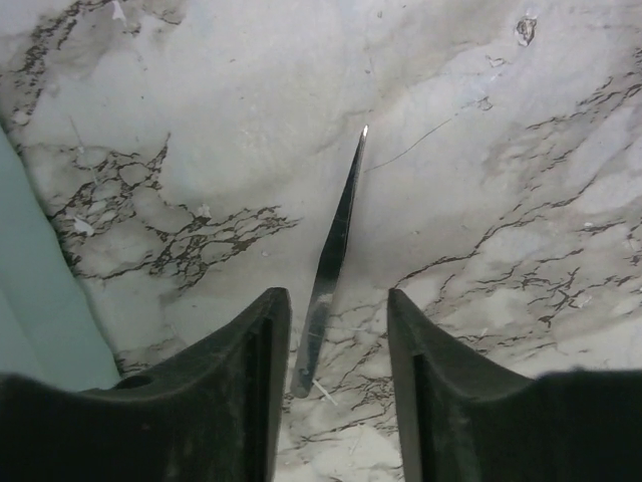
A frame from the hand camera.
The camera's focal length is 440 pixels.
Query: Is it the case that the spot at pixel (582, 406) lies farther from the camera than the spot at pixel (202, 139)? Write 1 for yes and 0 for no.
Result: 0
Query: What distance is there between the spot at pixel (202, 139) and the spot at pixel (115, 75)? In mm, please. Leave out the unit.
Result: 38
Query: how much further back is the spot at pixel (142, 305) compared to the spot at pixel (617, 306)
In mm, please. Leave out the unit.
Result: 39
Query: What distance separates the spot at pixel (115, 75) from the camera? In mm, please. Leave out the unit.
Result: 165
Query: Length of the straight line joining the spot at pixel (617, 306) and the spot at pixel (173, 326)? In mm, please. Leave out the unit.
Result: 185
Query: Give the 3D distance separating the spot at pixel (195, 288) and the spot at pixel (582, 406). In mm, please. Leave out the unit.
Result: 175
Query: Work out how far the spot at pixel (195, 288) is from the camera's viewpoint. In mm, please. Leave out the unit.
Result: 190
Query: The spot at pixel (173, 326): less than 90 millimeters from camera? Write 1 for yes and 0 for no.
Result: 0
